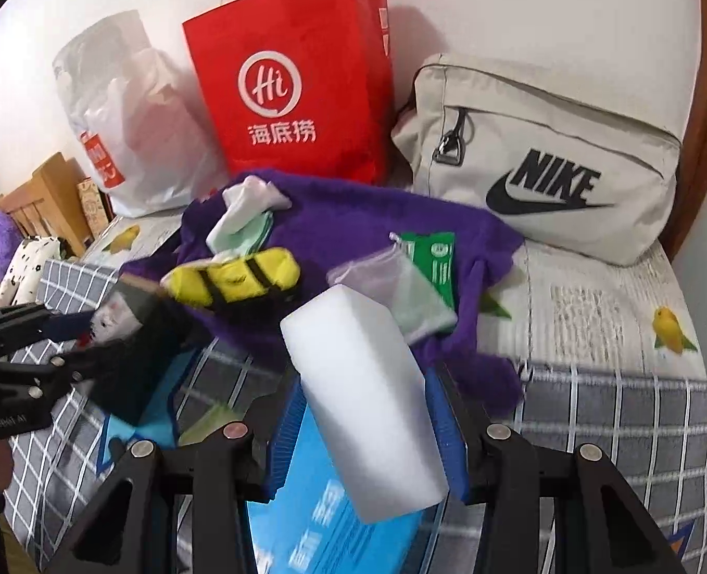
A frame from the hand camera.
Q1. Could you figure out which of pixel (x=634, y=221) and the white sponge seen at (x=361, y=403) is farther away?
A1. pixel (x=634, y=221)

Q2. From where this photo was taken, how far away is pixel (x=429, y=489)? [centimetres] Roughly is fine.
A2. roughly 8 centimetres

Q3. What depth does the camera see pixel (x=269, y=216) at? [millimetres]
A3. roughly 352 millimetres

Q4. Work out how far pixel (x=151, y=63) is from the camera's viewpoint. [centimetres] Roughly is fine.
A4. roughly 29 centimetres

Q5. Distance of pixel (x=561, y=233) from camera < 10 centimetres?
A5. no

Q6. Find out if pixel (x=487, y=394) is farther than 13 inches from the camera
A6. no

